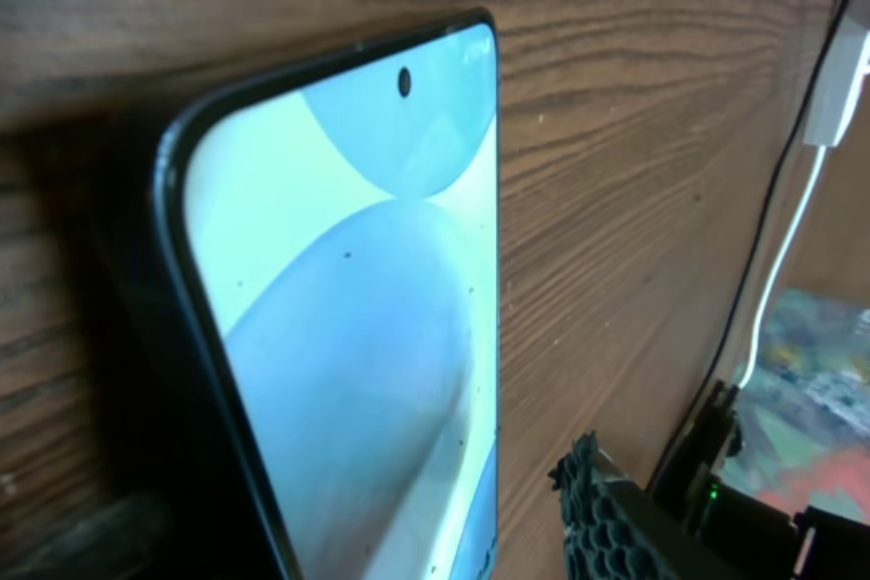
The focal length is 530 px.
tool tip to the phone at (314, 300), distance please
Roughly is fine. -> 5 centimetres.
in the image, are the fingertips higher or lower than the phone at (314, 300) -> Lower.
